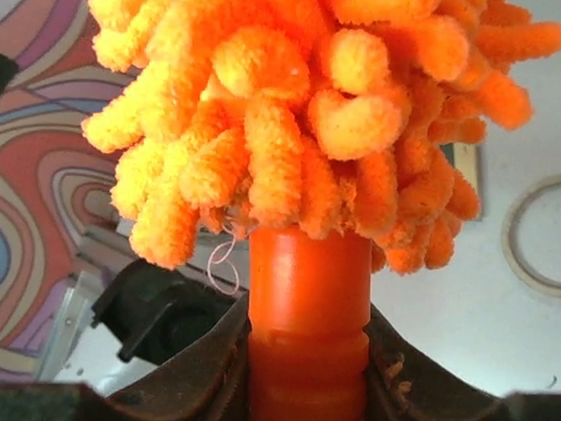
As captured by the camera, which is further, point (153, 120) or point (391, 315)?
point (391, 315)

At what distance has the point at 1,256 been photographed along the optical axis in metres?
0.654

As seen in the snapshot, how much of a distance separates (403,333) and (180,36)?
0.384 metres

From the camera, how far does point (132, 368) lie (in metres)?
0.398

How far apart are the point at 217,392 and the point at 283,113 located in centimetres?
4.6

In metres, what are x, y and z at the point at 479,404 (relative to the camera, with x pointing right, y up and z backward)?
(0.029, -0.028, -0.072)

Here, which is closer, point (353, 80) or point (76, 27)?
point (353, 80)

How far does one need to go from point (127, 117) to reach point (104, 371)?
1.138ft

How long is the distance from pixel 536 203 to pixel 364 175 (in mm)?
349

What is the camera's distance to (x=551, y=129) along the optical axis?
401 millimetres

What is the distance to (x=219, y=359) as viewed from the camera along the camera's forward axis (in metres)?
0.096

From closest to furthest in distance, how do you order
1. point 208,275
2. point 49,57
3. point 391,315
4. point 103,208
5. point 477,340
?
point 477,340
point 391,315
point 208,275
point 49,57
point 103,208

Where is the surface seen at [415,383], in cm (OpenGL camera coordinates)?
(2.2, -2.8, -8.3)

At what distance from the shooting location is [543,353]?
0.359m

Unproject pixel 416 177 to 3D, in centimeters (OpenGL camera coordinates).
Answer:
(2.6, 0.6, -10.1)

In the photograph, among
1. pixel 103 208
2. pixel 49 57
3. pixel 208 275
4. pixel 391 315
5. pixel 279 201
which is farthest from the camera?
pixel 103 208

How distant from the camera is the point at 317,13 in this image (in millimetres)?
91

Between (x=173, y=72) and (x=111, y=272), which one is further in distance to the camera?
(x=111, y=272)

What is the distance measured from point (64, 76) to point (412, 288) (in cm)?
49.6

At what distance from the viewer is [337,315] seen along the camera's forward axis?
0.337ft

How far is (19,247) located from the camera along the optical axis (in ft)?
2.191

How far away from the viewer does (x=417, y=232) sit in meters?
0.108

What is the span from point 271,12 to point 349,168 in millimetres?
29
